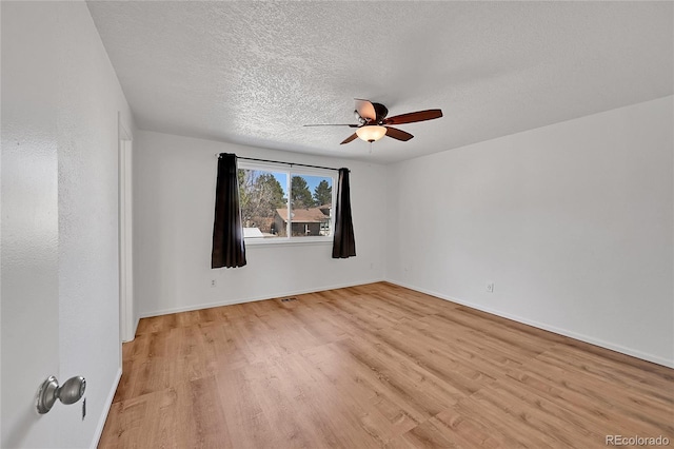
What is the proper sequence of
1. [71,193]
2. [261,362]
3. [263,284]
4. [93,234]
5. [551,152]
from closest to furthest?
[71,193] < [93,234] < [261,362] < [551,152] < [263,284]

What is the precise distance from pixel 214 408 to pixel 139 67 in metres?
2.40

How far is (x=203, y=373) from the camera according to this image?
86.4 inches

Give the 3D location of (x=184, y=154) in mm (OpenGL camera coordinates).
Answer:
(-1985, 914, -3562)

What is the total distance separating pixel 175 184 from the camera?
11.5ft

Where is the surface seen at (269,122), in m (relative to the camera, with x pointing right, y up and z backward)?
(-0.74, 1.10, -2.96)

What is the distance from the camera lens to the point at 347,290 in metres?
4.70

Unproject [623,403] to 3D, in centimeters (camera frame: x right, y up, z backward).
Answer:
(196, -122, -187)

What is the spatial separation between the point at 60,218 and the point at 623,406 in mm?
3355

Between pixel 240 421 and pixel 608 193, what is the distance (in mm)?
3720

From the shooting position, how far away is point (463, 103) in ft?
8.23

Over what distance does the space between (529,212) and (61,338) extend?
4062mm

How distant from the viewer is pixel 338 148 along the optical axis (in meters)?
4.01

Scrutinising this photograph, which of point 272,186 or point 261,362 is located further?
point 272,186

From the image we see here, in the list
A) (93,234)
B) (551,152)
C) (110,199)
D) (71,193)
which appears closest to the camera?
(71,193)

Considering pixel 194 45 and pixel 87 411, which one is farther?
pixel 194 45

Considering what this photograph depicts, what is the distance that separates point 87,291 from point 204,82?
1.63m

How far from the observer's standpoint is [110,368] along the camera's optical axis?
71.6 inches

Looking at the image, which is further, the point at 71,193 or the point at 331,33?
the point at 331,33

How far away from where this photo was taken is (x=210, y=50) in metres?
1.73

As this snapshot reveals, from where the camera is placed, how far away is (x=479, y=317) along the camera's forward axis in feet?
11.3

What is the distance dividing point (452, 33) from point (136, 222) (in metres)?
3.61

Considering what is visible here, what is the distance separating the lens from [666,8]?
4.59 ft
